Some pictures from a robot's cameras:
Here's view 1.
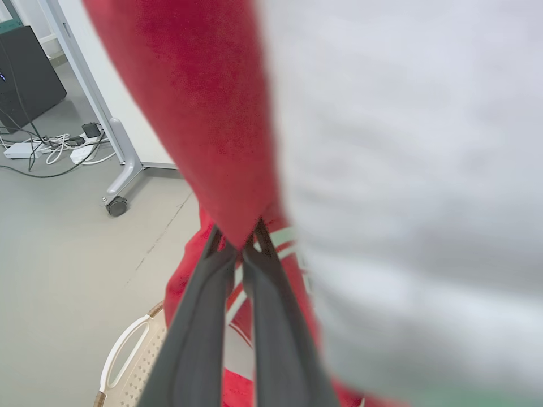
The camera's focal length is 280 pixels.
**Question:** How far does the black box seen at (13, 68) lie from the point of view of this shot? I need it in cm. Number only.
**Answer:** 135.9

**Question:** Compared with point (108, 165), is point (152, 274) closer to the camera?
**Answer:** Yes.

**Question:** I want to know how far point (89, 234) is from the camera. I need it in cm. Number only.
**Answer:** 78.8

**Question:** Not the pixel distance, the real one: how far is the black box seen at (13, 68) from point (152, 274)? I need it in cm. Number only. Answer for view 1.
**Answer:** 165.5

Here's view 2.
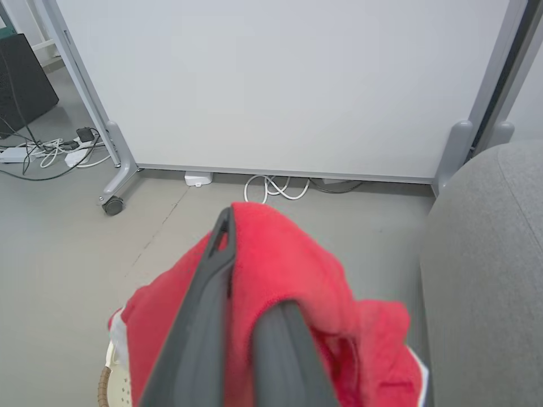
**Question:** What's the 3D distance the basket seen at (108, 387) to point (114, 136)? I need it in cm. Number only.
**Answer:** 74.3

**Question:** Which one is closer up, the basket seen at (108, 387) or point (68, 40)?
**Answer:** basket seen at (108, 387)

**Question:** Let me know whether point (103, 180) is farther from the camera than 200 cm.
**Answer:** No.

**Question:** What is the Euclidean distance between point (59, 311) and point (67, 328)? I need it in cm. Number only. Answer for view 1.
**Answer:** 6.2

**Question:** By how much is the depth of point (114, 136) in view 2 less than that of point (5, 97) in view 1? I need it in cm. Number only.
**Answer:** 44.7

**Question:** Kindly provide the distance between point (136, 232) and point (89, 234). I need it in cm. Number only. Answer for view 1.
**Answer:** 15.9

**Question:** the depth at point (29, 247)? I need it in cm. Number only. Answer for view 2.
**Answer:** 76.6

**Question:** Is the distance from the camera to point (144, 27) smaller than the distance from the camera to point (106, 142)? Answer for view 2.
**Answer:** Yes.

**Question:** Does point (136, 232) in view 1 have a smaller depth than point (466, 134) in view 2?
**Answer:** No.

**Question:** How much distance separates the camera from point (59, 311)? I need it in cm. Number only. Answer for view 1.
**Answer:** 61.1

